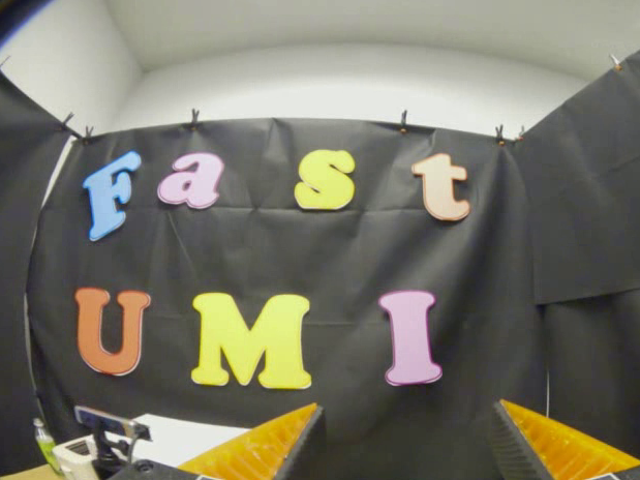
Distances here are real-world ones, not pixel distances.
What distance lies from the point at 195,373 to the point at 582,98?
153.8 centimetres

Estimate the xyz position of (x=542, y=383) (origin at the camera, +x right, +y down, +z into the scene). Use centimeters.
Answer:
(69.8, 51.8, 79.7)

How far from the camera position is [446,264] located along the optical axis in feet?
3.159

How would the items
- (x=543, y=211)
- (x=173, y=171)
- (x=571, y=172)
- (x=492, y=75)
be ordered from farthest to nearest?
(x=492, y=75)
(x=173, y=171)
(x=543, y=211)
(x=571, y=172)

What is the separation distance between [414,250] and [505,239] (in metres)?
0.332

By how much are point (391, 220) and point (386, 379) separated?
0.547m

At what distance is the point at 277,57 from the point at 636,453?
8.675 ft

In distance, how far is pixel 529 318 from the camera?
88.3cm

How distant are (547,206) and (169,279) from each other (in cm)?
125.0

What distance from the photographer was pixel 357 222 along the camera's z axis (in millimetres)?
1047

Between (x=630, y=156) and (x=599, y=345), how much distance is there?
59.5 cm

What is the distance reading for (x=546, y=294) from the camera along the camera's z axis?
858 millimetres

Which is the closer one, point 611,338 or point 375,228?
point 611,338

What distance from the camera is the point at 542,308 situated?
0.887m

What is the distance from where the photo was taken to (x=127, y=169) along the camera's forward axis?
1100 millimetres

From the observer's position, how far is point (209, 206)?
1060 mm

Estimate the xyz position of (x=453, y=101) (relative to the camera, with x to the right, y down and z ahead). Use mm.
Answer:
(690, -909, 1619)

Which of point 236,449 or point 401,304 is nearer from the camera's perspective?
point 236,449

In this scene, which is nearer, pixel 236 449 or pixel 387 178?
pixel 236 449

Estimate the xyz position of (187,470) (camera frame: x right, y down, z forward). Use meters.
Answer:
(-0.052, 0.084, 0.081)

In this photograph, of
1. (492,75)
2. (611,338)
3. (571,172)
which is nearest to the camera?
(611,338)

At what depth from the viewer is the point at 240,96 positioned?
5.541 ft

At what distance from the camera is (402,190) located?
1074mm
